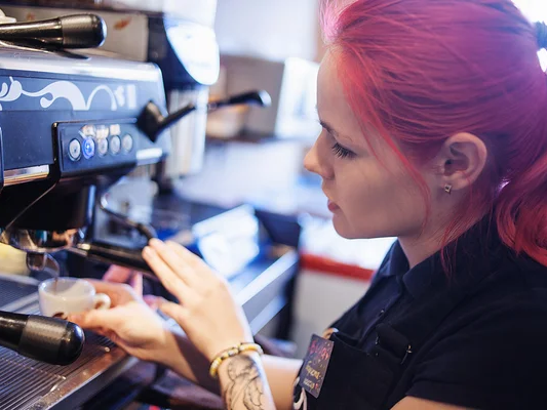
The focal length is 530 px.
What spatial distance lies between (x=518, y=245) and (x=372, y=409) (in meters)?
0.26

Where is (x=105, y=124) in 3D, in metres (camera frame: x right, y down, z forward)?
(-0.20, -0.10, 0.65)

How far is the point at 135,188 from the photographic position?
3.96ft

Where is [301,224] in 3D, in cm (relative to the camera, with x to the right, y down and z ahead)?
(8, 6, 155)

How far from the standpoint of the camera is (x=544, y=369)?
1.68 ft

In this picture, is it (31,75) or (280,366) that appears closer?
(31,75)

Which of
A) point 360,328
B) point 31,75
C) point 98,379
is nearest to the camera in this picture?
point 31,75

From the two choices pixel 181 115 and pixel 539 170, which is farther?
pixel 181 115

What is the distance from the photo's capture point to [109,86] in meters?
0.65

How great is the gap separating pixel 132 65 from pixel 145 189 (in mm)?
568

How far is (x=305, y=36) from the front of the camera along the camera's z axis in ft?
7.34

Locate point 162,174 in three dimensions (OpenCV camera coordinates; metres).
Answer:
(-0.22, -0.06, 1.07)

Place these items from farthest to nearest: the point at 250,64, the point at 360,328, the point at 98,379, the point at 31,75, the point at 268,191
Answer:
1. the point at 268,191
2. the point at 250,64
3. the point at 360,328
4. the point at 98,379
5. the point at 31,75

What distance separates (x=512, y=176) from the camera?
0.60 meters

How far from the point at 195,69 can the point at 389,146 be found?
387 millimetres

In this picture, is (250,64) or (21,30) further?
(250,64)

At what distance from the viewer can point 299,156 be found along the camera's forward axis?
8.92ft

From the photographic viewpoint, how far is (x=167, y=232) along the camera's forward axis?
1.15m

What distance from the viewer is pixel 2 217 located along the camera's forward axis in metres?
0.62

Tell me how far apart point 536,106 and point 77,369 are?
0.61m

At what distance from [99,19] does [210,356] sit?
1.42 ft

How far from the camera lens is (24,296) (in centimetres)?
83

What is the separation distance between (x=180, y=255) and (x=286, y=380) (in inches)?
10.0
